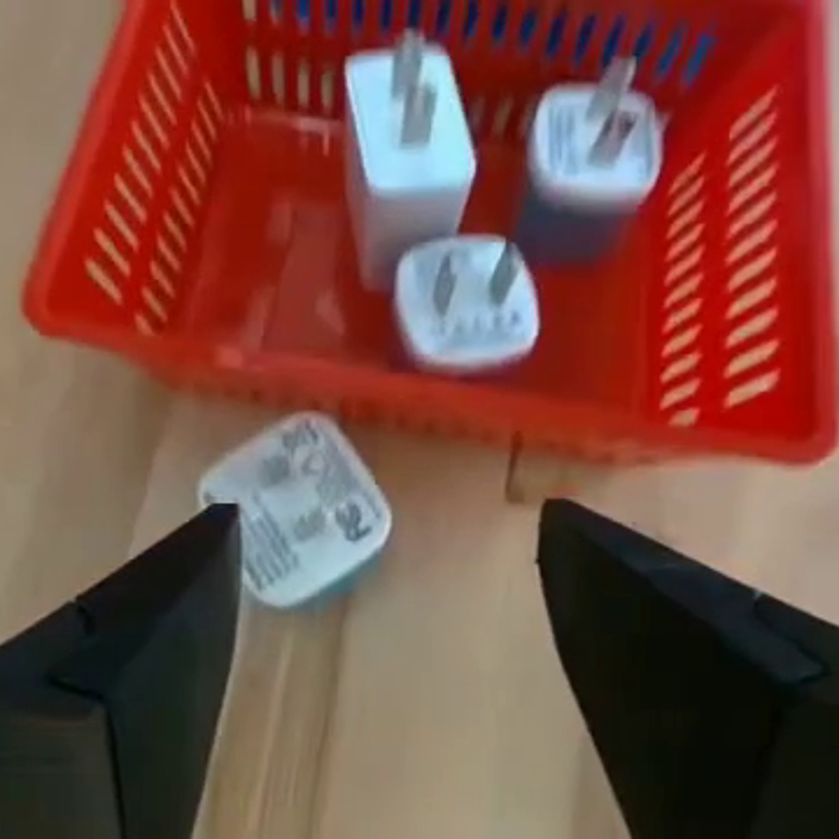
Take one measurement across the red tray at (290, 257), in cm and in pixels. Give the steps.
Actual span ≈ 15.6 cm
Edge pixels: (45, 231), (830, 231)
Span in pixels = 830 - 45 = 785 px
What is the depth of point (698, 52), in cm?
18.2
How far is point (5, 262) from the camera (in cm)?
21.2
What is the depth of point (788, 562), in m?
0.188
